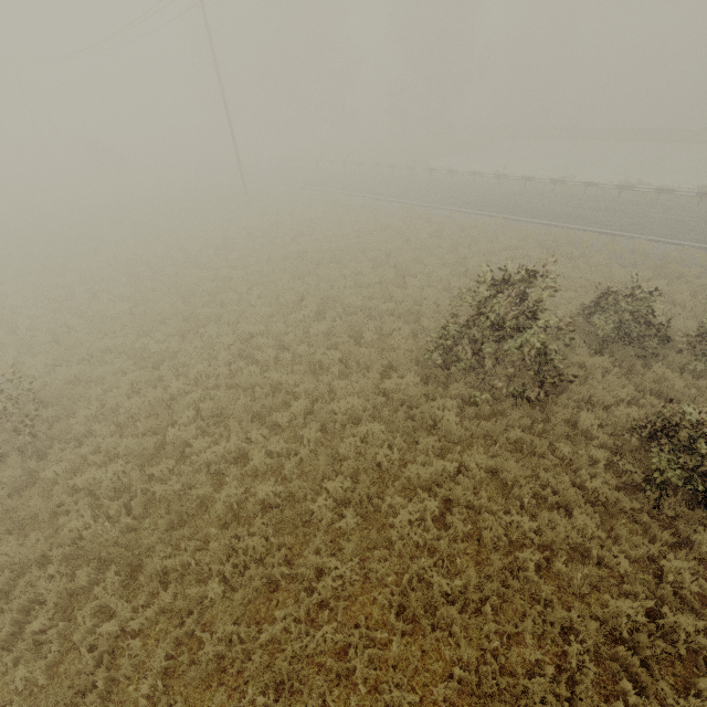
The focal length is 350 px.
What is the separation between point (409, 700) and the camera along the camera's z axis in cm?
468

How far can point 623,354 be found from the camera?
10.1m

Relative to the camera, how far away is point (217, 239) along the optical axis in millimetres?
19438

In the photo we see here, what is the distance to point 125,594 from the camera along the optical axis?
20.4 feet

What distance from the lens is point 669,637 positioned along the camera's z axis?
5184 millimetres

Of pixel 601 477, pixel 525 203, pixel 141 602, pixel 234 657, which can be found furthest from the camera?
pixel 525 203

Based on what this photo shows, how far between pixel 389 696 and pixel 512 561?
2983 mm

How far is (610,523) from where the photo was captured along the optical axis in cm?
675

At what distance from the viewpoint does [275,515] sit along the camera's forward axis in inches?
260

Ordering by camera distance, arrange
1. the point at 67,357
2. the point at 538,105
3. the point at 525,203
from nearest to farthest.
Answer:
the point at 67,357 < the point at 525,203 < the point at 538,105

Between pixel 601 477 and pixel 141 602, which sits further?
pixel 601 477

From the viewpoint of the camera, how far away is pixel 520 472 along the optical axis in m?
6.99

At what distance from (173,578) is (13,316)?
45.1 ft

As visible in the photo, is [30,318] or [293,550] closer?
[293,550]

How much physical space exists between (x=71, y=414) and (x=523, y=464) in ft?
35.7

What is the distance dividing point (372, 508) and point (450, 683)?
263 centimetres

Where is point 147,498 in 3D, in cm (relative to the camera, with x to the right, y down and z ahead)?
(-436, 307, 748)

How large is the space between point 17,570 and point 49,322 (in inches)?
379
